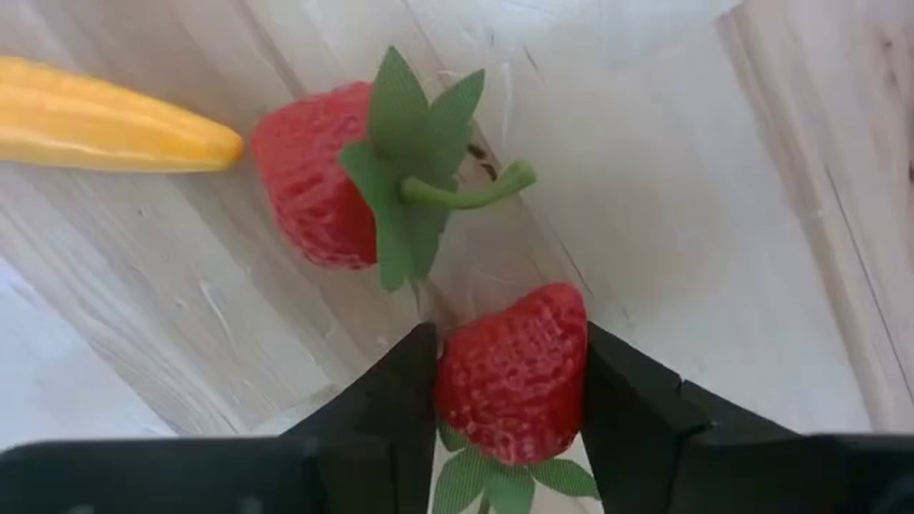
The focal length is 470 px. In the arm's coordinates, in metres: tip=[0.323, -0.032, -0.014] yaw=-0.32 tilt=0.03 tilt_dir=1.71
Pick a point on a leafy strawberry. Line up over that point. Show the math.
Leafy strawberry: pixel (332, 176)
Where the gripper would land: (502, 338)
Offset right in the image ≈ -0.031 m
Offset up in the image ≈ 0.041 m
Image right, in the arm's axes = (cos(yaw), sin(yaw)) = (cos(-0.32), sin(-0.32)) = (0.949, -0.315)
Image up, in the arm's axes = (-sin(yaw), cos(yaw)) = (0.315, 0.949)
Move = offset right × image right + offset up × image up = -0.031 × (0.949, -0.315) + 0.041 × (0.315, 0.949) = (-0.017, 0.049) m
Goal = tip + move = (0.323, -0.032) + (-0.017, 0.049) = (0.306, 0.017) m
Length of the move = √((-0.017)² + 0.049²) = 0.052 m
Lined up to begin with (within 0.02 m)? 0.052 ≥ 0.02, so no
